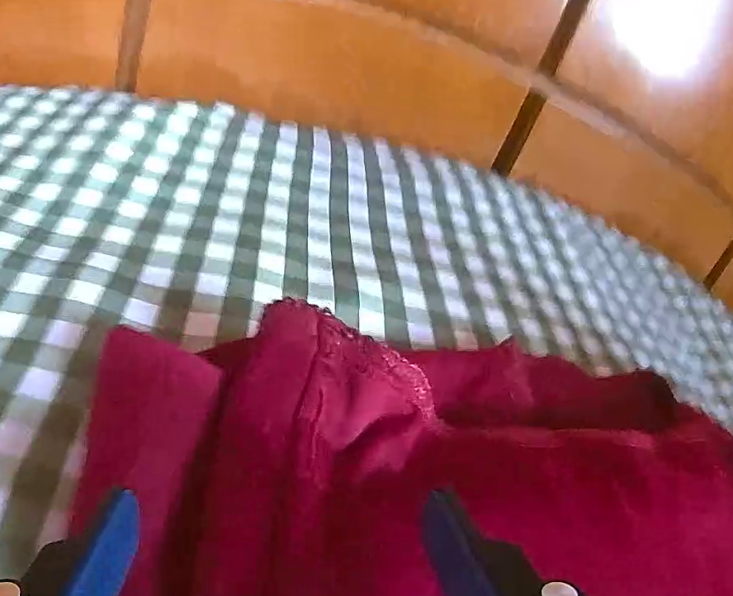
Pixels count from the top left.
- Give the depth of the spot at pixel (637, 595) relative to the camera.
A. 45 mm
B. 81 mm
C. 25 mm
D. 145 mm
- D. 145 mm
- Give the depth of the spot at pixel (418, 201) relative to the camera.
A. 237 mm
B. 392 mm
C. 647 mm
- B. 392 mm
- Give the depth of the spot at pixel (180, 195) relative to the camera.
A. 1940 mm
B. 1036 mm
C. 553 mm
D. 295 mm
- D. 295 mm
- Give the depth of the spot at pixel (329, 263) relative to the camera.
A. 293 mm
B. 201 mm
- A. 293 mm
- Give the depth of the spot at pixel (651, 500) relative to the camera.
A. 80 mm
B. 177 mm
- B. 177 mm
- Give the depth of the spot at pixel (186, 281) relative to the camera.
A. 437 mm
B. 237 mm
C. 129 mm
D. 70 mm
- B. 237 mm
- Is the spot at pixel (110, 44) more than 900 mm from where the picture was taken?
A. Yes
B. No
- B. No
